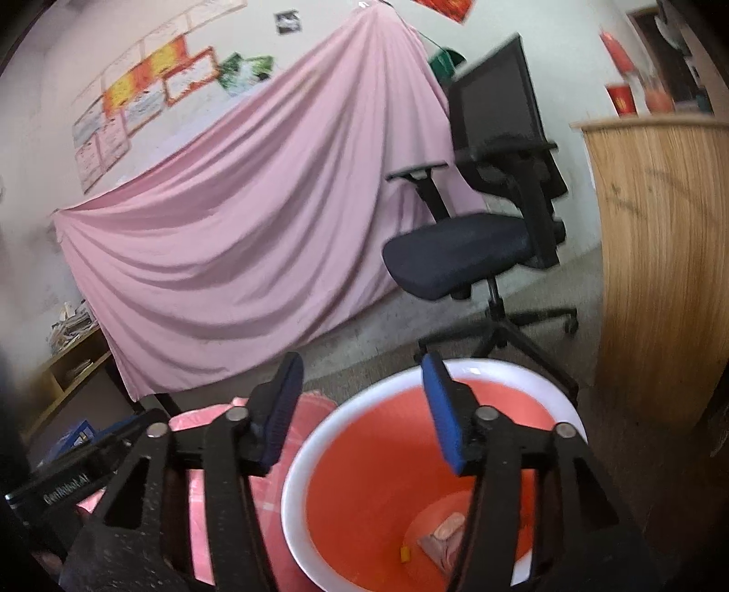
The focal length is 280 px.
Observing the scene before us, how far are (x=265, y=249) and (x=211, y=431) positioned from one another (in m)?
0.989

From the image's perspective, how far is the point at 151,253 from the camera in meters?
0.915

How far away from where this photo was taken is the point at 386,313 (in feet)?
3.866

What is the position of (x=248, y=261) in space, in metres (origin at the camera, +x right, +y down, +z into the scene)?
(-0.413, -0.111, 0.990)

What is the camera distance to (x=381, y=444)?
0.303m

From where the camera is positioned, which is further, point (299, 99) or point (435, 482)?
point (299, 99)

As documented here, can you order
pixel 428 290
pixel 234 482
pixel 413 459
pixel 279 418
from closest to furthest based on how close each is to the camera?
1. pixel 234 482
2. pixel 279 418
3. pixel 413 459
4. pixel 428 290

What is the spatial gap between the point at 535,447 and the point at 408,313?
1141mm

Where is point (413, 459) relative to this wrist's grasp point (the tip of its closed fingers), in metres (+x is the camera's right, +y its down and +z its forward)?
(0.072, 0.191, 0.192)

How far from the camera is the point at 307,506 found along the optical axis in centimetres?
20.3

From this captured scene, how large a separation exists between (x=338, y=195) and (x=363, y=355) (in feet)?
2.273

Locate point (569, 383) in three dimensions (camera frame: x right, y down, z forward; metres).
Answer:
(0.569, 0.251, 0.566)

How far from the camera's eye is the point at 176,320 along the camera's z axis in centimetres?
98.3

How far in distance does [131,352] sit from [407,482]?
1.275m

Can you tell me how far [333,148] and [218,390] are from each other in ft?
3.989

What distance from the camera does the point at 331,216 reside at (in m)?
0.987

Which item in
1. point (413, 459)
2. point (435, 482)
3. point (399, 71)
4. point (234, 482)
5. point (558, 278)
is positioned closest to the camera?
point (234, 482)

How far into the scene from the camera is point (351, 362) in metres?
1.232

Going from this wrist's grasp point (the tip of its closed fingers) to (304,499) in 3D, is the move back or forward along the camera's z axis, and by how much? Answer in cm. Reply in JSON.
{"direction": "forward", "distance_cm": 7.9}

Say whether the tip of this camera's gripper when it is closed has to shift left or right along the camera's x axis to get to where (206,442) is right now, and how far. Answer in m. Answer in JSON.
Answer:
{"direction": "left", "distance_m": 0.044}

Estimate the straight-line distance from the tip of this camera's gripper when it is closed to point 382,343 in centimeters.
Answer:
111.2

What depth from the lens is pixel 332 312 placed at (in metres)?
1.067

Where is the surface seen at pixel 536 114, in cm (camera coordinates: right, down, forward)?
(38.7, -38.2, 42.6)

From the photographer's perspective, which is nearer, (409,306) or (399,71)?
(399,71)

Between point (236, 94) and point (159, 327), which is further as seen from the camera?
point (159, 327)

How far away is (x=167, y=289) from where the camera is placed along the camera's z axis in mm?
960

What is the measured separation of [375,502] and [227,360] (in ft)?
3.160
